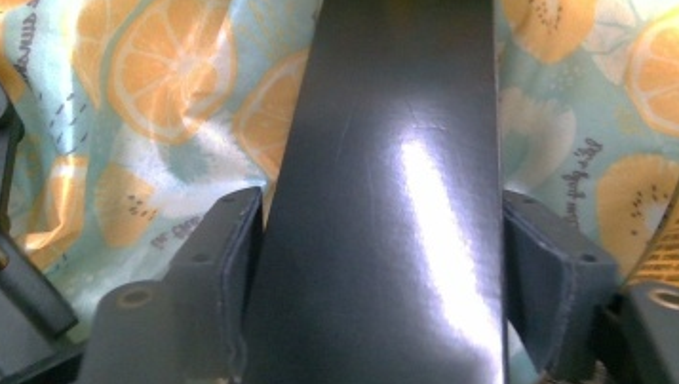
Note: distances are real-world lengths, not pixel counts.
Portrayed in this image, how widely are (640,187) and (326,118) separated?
0.105 metres

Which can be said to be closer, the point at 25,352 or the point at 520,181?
the point at 25,352

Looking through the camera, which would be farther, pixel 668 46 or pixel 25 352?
pixel 668 46

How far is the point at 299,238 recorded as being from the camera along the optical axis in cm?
8.0

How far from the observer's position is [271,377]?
7.1 centimetres

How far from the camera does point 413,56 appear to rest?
99mm

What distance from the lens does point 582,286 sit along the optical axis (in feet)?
0.217

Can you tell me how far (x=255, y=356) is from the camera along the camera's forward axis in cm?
7.3

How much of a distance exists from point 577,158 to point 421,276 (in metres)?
0.090

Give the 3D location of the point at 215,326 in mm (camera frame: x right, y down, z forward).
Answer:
(-20, 21, 65)

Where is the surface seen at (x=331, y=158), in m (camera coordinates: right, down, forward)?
(-0.002, -0.007, 0.087)

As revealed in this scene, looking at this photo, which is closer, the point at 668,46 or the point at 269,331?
the point at 269,331

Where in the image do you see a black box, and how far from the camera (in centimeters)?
[388,109], 9.2 centimeters

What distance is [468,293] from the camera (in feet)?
0.238

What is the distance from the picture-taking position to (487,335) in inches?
2.74

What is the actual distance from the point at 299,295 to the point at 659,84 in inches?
5.91

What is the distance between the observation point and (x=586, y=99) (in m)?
0.146

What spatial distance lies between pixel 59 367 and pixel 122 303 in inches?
0.55
